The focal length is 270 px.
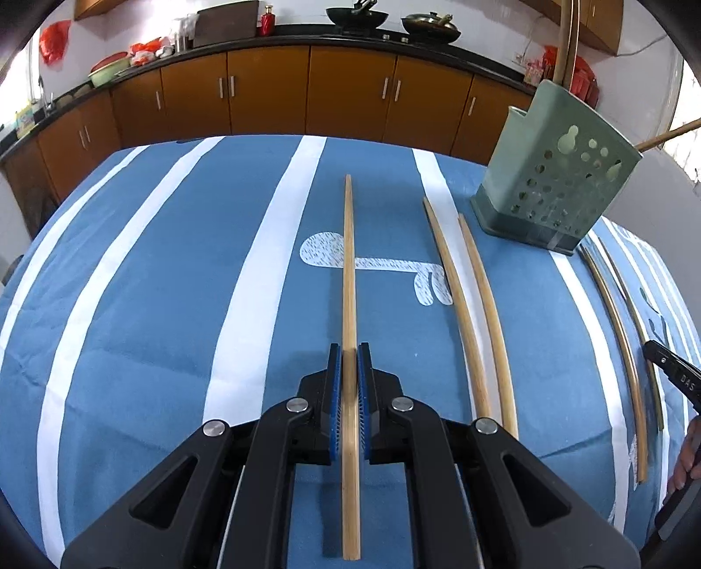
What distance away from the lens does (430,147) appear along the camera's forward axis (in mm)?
1213

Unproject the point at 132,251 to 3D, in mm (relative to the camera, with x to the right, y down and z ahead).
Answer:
(-162, -24, 152)

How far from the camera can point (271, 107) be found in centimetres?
101.7

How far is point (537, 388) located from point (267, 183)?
253mm

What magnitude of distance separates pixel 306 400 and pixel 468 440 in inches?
2.04

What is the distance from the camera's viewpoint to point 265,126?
42.94 inches

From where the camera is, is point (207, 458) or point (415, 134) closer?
point (207, 458)

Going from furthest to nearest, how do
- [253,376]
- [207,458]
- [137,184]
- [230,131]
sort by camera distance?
[230,131], [137,184], [253,376], [207,458]

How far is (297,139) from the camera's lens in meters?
0.274

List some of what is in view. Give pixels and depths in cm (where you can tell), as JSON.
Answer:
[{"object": "counter", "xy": [306, 32]}, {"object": "chopsticks", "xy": [460, 302], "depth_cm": 15.4}, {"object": "table", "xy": [131, 272], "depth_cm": 14.2}, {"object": "holder", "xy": [557, 174], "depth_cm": 15.1}]

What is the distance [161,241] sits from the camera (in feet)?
0.529

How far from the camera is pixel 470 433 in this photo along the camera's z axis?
0.064 meters

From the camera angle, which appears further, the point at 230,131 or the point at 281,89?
the point at 230,131

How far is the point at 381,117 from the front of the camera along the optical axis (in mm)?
1091

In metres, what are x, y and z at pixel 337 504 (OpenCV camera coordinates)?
(-0.005, 0.091, 0.085)

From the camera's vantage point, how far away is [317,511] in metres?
0.082

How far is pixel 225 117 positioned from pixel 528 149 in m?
1.333

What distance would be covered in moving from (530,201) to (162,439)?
0.942 feet
